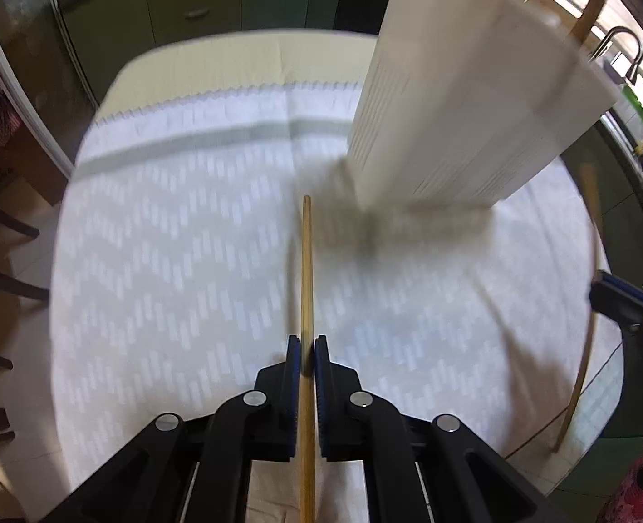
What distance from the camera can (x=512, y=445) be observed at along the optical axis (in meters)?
0.14

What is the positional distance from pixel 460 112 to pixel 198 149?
6.83 inches

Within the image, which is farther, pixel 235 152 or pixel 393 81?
pixel 235 152

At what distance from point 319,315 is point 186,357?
0.08 metres

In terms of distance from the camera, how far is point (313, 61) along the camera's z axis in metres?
0.25

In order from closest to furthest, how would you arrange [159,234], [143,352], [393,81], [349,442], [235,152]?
[349,442] → [393,81] → [143,352] → [159,234] → [235,152]

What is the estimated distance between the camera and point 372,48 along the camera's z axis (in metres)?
0.28

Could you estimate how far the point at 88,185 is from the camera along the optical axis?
6.22 inches

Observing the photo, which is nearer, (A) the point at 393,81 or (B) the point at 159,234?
(A) the point at 393,81

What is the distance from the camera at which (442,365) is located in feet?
0.51

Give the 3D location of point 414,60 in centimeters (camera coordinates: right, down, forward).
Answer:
(3.8, -8.0, 8.5)

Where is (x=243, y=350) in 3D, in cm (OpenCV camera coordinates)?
(-4.2, 4.7, 14.0)

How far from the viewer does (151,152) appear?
0.577 ft

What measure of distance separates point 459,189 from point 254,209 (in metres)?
0.14

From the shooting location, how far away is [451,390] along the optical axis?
0.492 ft

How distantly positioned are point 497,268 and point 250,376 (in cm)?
19.2

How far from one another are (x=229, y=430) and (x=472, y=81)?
14.0cm

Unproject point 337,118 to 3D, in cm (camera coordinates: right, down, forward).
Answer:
(1.4, -11.9, 21.2)

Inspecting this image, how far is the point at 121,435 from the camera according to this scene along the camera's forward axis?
10.8 cm

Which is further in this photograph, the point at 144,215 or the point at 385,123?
the point at 144,215

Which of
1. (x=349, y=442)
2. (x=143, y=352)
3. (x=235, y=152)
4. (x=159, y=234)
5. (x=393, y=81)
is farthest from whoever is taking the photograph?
(x=235, y=152)

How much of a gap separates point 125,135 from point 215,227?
13.8 centimetres

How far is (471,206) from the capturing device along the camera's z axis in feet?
0.65
